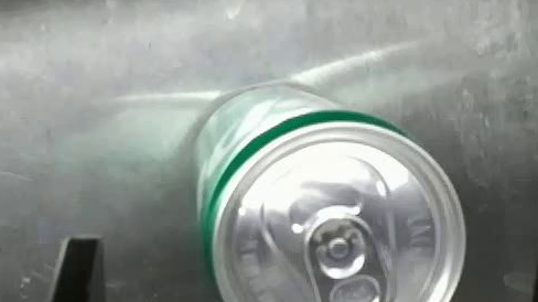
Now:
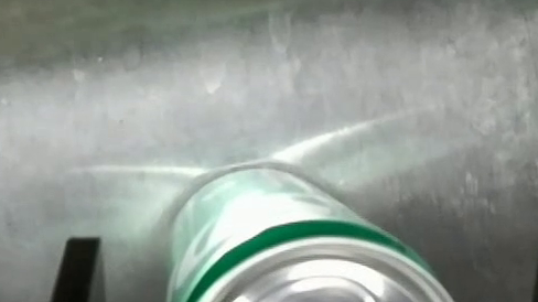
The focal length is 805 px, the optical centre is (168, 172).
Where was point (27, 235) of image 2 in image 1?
[65, 150]
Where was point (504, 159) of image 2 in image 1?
[497, 76]
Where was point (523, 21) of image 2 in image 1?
out of view
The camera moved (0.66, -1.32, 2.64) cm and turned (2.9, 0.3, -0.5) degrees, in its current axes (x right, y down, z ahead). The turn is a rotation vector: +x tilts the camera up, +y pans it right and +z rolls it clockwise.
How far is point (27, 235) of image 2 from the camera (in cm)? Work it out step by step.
Match in image 1: (65, 150)
Lens distortion: small
Corrected for the turn = (65, 150) rotated by (-2.9, -0.3, 0.5) degrees = (61, 190)
Parallax in y = 190 - 235 = -45 px
Pixels from centre = 190 - 172 = 18 px
Depth = (focal length * move down - pixels from centre * move ahead) / parallax = (805 * (-1.32) - 18 * 2.64) / (-45) = (-1062.6 - 47.52) / (-45) = -1110.12 / (-45) = 24.7 cm
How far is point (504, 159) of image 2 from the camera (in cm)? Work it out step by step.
Match in image 1: (497, 76)
Lens distortion: small
Corrected for the turn = (497, 76) rotated by (-2.9, -0.3, 0.5) degrees = (491, 120)
Parallax in y = 120 - 159 = -39 px
Pixels from centre = 120 - 172 = -52 px
Depth = (focal length * move down - pixels from centre * move ahead) / parallax = (805 * (-1.32) - (-52) * 2.64) / (-39) = (-1062.6 - (-137.28)) / (-39) = -925.32 / (-39) = 23.7 cm
